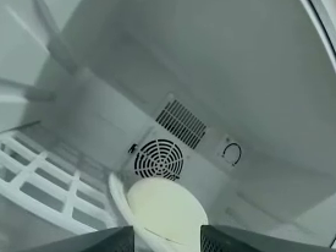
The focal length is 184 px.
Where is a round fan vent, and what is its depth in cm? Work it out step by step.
Pixel: (156, 159)
Edge pixels: (135, 157), (184, 160)
Apparent span = √((184 − 135)² + (160 − 157)²) = 49 px
Physical span ≈ 7.9 cm
Distance from the camera = focal length × physical span ÷ apparent span = 184 × 7.9 ÷ 49 = 29.7 cm
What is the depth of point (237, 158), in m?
0.349
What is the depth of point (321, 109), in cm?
15.2
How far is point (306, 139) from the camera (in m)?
0.211
